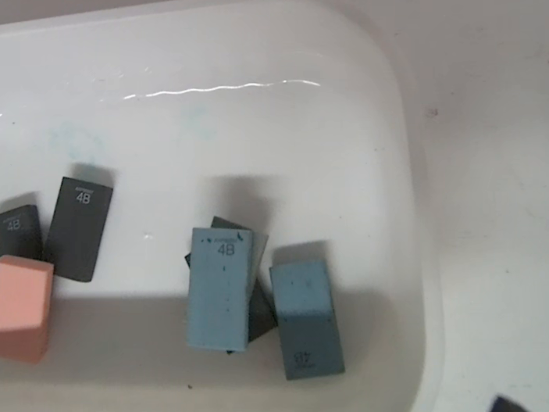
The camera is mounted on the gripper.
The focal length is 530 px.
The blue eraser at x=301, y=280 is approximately 24 millimeters in width.
